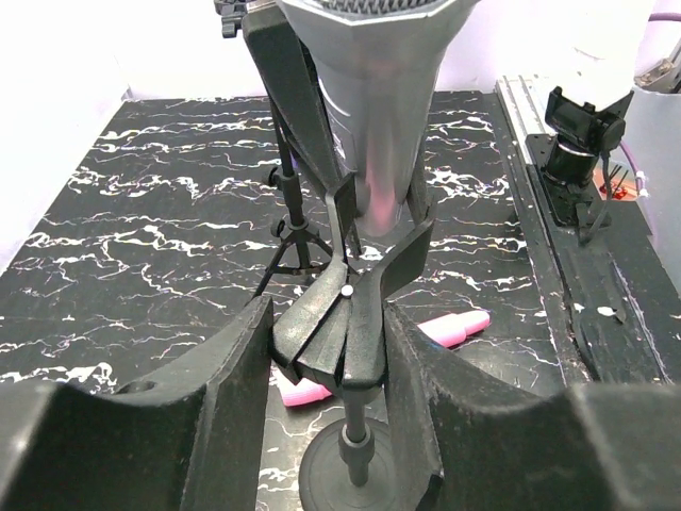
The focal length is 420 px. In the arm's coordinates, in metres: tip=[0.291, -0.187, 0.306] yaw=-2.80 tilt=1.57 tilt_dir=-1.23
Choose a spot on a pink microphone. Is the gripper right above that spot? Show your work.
Pink microphone: pixel (450, 329)
Spot straight below the gripper: (327, 309)
Error right in the image ≈ 0.106 m
Error up in the image ≈ 0.142 m, ignoring height (the point only appears below the landing spot because of the viewpoint)
Image right, in the arm's axes = (cos(yaw), sin(yaw)) = (cos(-2.80), sin(-2.80)) = (-0.942, -0.335)
Image up, in the arm's axes = (-sin(yaw), cos(yaw)) = (0.335, -0.942)
Move = error right * image right + error up * image up = 0.106 * (-0.942, -0.335) + 0.142 * (0.335, -0.942) = (-0.052, -0.169) m
Goal = tip + move = (0.291, -0.187) + (-0.052, -0.169) = (0.239, -0.356) m
Length of the move = sqrt((-0.052)^2 + (-0.169)^2) = 0.177 m
Lined up (within 0.02 m)? 0.177 >= 0.02, so no
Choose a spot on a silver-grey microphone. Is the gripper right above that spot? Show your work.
Silver-grey microphone: pixel (365, 95)
Spot straight below the gripper: (327, 309)
Error right in the image ≈ 0.016 m
Error up in the image ≈ 0.037 m
Image right, in the arm's axes = (cos(yaw), sin(yaw)) = (cos(-2.80), sin(-2.80)) = (-0.942, -0.335)
Image up, in the arm's axes = (-sin(yaw), cos(yaw)) = (0.335, -0.942)
Move = error right * image right + error up * image up = 0.016 * (-0.942, -0.335) + 0.037 * (0.335, -0.942) = (-0.003, -0.040) m
Goal = tip + move = (0.291, -0.187) + (-0.003, -0.040) = (0.288, -0.227) m
Length of the move = sqrt((-0.003)^2 + (-0.040)^2) = 0.040 m
Lined up (within 0.02 m)? 0.040 >= 0.02, so no
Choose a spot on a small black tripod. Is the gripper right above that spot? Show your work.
Small black tripod: pixel (303, 233)
Spot straight below the gripper: (327, 309)
Error right in the image ≈ -0.045 m
Error up in the image ≈ 0.228 m
Image right, in the arm's axes = (cos(yaw), sin(yaw)) = (cos(-2.80), sin(-2.80)) = (-0.942, -0.335)
Image up, in the arm's axes = (-sin(yaw), cos(yaw)) = (0.335, -0.942)
Move = error right * image right + error up * image up = -0.045 * (-0.942, -0.335) + 0.228 * (0.335, -0.942) = (0.119, -0.200) m
Goal = tip + move = (0.291, -0.187) + (0.119, -0.200) = (0.410, -0.387) m
Length of the move = sqrt(0.119^2 + (-0.200)^2) = 0.233 m
Lined up (within 0.02 m)? 0.233 >= 0.02, so no
